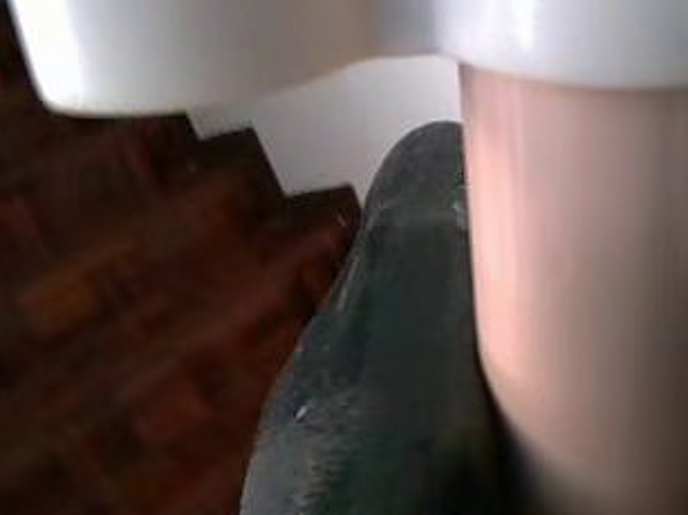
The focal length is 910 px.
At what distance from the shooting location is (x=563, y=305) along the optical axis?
53 mm

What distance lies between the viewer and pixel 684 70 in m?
0.060

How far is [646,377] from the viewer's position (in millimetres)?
54

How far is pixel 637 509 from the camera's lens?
0.058 m

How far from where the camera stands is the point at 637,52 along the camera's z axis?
0.198 ft

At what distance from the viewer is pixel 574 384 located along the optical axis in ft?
0.180
